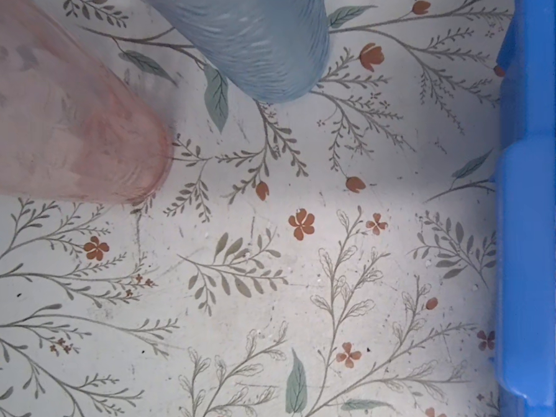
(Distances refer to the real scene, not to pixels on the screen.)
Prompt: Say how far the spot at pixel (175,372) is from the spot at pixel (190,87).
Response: Roughly 16.4 centimetres.

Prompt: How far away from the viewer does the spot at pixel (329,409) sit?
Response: Roughly 24.0 centimetres.

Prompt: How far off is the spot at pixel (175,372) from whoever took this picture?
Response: Roughly 26.9 centimetres.

